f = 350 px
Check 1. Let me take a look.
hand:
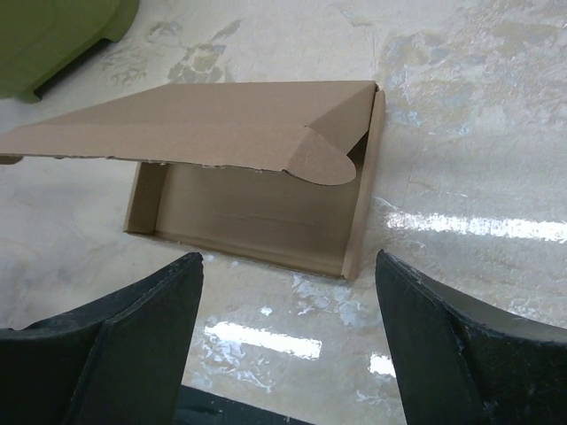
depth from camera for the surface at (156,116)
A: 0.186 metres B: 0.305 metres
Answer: A: 0.186 metres
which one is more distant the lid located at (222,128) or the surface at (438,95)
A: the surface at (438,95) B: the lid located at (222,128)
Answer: A: the surface at (438,95)
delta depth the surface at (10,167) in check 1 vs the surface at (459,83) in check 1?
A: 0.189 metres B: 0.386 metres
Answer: A: 0.189 metres
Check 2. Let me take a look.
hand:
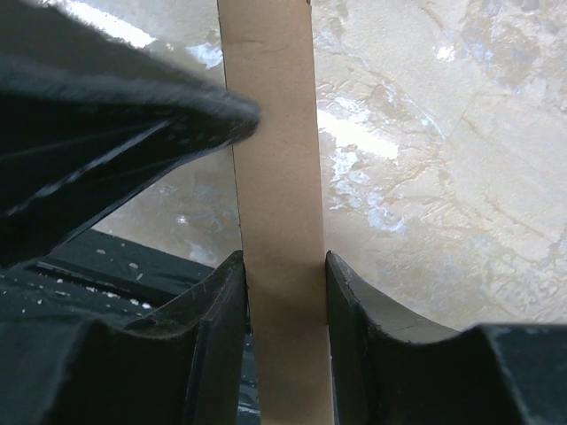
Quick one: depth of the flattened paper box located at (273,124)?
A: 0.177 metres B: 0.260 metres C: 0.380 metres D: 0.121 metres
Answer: D: 0.121 metres
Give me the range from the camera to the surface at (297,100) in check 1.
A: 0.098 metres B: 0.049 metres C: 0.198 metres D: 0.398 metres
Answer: C: 0.198 metres
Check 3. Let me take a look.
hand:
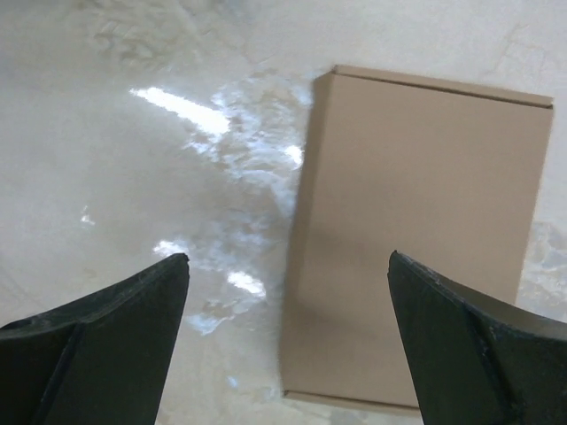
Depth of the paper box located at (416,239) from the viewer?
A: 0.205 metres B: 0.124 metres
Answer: A: 0.205 metres
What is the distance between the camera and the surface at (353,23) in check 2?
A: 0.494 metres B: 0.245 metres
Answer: B: 0.245 metres
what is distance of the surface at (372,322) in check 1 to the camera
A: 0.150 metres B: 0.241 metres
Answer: B: 0.241 metres
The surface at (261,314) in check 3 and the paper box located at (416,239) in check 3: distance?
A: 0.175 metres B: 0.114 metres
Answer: B: 0.114 metres
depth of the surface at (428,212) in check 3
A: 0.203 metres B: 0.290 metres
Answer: A: 0.203 metres
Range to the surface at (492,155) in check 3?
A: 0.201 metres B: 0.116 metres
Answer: A: 0.201 metres
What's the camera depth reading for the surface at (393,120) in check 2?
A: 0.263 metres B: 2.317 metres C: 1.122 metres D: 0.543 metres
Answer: A: 0.263 metres
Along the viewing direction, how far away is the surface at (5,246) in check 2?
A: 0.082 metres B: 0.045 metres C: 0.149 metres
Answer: A: 0.082 metres
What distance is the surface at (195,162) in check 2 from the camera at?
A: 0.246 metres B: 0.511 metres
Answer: A: 0.246 metres
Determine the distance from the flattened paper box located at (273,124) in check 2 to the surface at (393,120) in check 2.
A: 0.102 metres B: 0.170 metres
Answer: B: 0.170 metres
